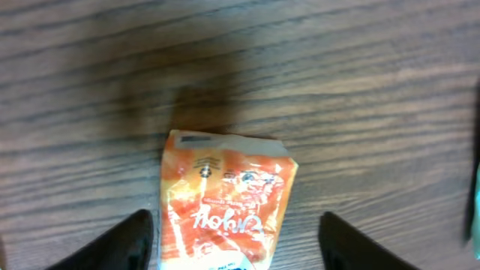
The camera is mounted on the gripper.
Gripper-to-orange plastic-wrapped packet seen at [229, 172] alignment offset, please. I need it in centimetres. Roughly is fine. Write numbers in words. left zero centimetres; up two centimetres
